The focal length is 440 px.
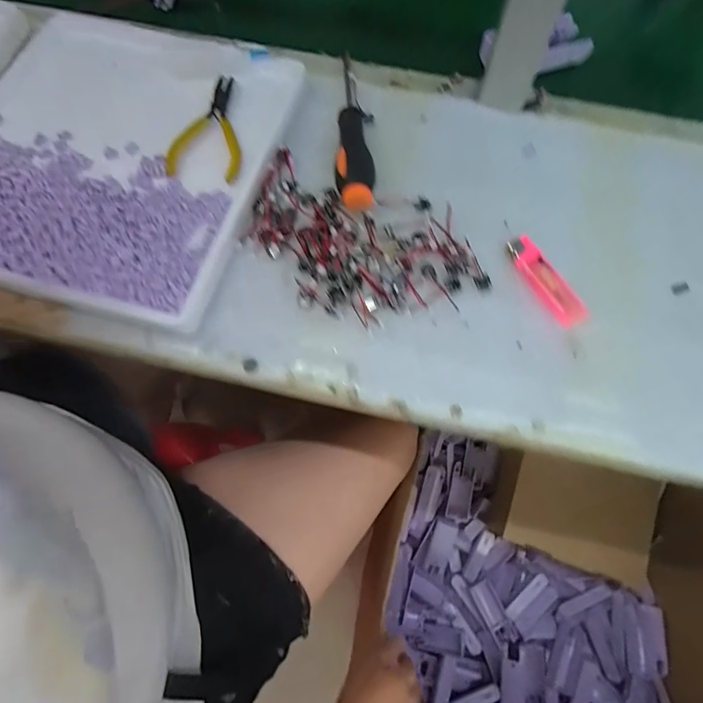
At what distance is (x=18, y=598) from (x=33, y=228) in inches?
10.41

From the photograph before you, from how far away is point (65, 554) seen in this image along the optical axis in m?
0.219

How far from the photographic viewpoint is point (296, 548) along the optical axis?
0.433m

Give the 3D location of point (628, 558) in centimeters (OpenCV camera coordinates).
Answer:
(48.0, 35.5, 74.9)

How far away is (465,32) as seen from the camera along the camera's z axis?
22.39 inches

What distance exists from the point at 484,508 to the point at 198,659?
0.622m

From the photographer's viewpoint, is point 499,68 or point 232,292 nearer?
point 232,292

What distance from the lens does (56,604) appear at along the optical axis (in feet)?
0.655

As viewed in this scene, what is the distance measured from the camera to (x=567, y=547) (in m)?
0.766

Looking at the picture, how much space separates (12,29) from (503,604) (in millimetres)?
1078

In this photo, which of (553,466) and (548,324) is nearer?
(548,324)

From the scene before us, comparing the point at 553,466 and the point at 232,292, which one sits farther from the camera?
the point at 553,466

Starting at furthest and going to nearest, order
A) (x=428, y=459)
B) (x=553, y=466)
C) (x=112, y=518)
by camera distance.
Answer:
1. (x=428, y=459)
2. (x=553, y=466)
3. (x=112, y=518)

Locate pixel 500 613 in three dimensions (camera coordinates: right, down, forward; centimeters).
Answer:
(27.9, 48.6, 82.3)

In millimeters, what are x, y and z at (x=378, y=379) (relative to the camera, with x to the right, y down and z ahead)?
(20, 20, 318)

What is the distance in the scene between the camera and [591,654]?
31.41 inches

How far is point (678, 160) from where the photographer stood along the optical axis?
0.378m

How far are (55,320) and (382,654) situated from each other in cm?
47.5

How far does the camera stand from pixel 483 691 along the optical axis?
0.803 m

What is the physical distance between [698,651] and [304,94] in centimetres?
105.0

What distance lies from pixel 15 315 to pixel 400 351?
0.958 feet

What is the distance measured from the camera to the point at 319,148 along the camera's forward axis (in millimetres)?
387

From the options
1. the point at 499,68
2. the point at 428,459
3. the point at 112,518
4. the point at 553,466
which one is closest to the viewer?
the point at 112,518
